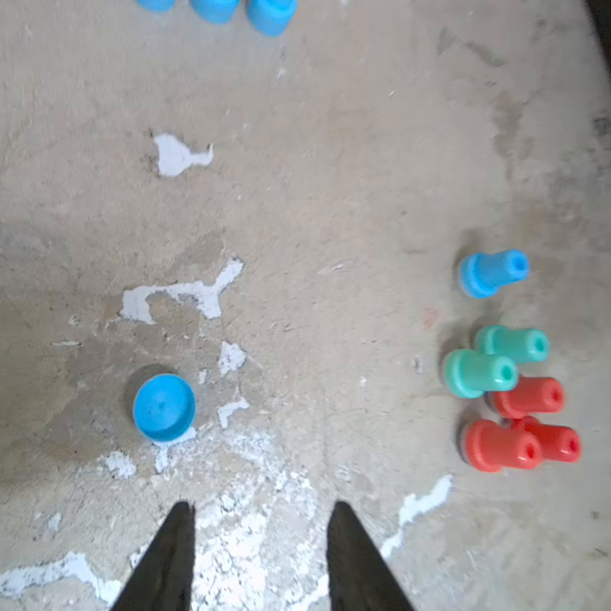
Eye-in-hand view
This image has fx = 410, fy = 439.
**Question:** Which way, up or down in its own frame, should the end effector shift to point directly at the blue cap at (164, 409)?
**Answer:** Down.

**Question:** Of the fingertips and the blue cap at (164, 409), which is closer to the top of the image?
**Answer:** The blue cap at (164, 409).

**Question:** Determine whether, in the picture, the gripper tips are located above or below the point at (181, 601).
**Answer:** Above.

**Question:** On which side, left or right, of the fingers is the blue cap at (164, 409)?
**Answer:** Left.

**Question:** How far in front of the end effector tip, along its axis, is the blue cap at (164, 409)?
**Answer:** Around 7.6cm.

